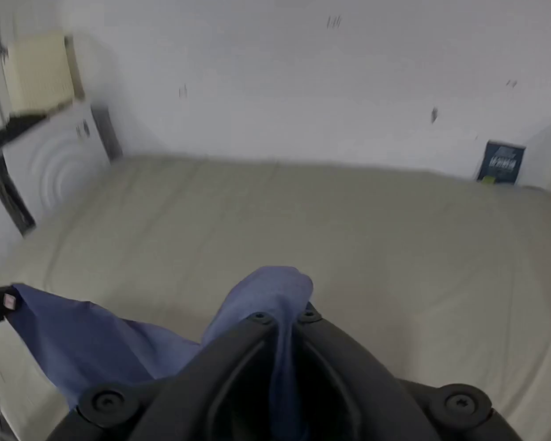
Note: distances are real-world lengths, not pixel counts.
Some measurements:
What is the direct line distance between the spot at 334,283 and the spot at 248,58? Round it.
79 cm
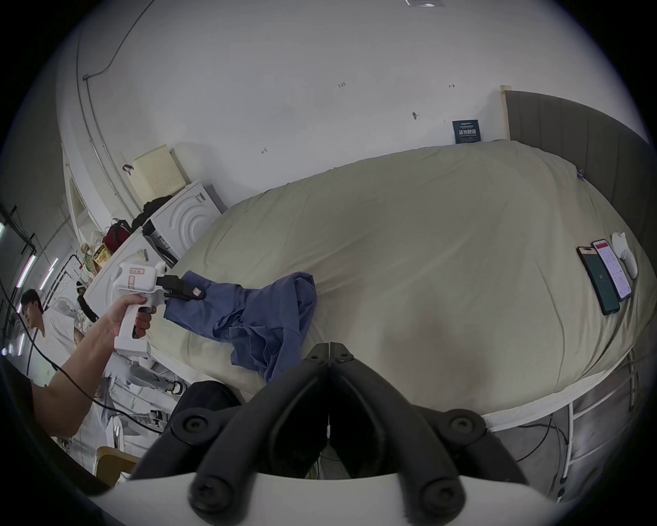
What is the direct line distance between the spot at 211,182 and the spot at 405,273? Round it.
173 cm
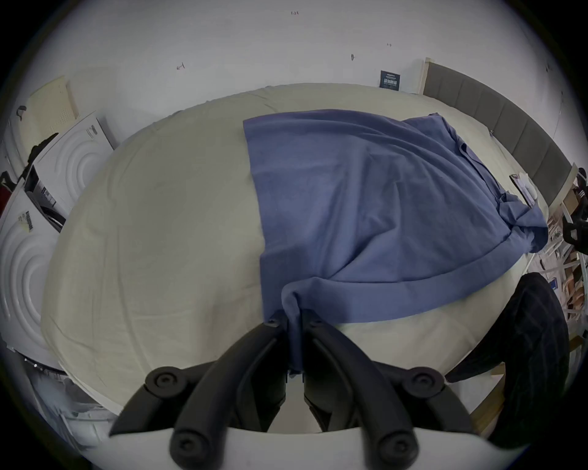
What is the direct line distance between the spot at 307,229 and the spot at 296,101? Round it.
47 cm
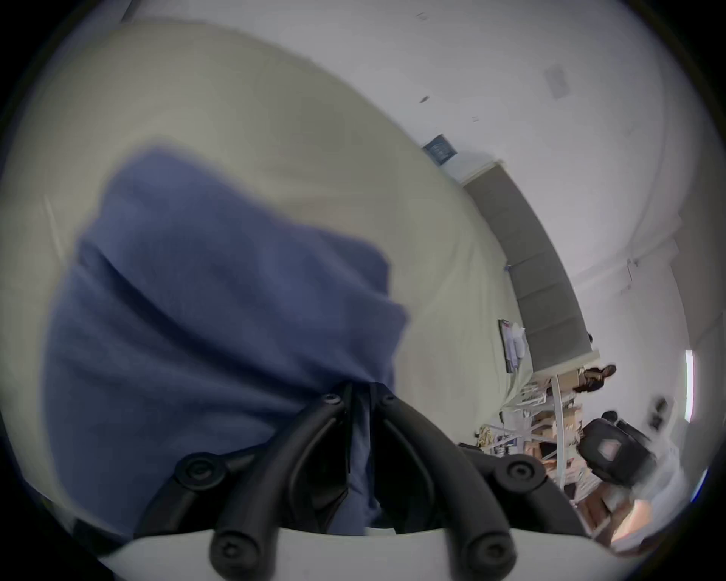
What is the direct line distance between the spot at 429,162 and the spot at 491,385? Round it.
83 cm
